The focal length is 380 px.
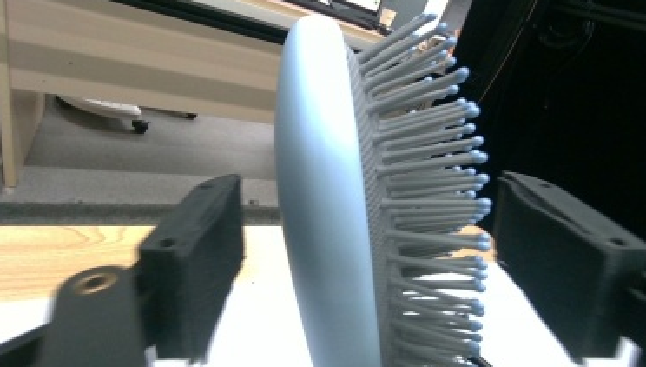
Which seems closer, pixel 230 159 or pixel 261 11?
pixel 261 11

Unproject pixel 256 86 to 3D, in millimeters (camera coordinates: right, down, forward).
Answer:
(-235, -342, 1324)

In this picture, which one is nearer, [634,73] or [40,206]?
[634,73]

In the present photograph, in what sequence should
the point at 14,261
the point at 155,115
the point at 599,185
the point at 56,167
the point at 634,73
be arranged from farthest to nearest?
the point at 155,115
the point at 56,167
the point at 599,185
the point at 634,73
the point at 14,261

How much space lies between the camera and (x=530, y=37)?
3.890 feet

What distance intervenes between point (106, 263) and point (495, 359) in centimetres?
32.5

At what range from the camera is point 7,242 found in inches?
11.35

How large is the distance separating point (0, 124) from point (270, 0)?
0.864 meters

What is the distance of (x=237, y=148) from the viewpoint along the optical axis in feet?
6.242

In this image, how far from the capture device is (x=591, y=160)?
1138 mm

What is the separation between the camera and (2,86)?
40.74 inches

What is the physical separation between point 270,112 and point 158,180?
20.01 inches

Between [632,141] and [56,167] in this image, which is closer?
[632,141]

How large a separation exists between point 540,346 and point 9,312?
1.341ft

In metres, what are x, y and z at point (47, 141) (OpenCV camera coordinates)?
(-1.043, -0.159, 1.441)

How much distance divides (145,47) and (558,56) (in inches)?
51.68

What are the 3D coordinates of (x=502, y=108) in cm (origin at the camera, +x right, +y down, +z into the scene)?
(63.3, -26.3, 130.2)

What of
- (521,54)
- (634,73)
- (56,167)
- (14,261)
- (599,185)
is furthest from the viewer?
(56,167)

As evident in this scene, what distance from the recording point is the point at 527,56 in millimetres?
1218

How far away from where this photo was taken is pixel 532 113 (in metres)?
1.345

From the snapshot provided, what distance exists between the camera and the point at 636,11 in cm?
100.8

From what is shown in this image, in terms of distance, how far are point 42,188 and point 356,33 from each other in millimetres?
1159

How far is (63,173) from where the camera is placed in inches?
52.17
